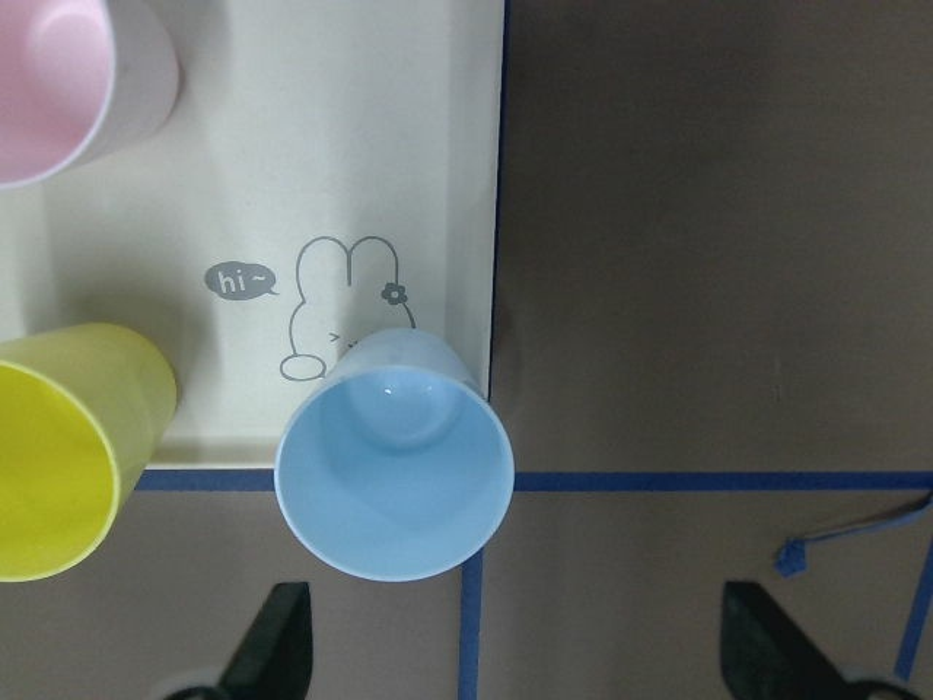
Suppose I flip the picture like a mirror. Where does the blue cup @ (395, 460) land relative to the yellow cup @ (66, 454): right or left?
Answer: Left.
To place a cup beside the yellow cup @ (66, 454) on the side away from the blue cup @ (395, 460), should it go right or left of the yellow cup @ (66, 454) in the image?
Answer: Left.
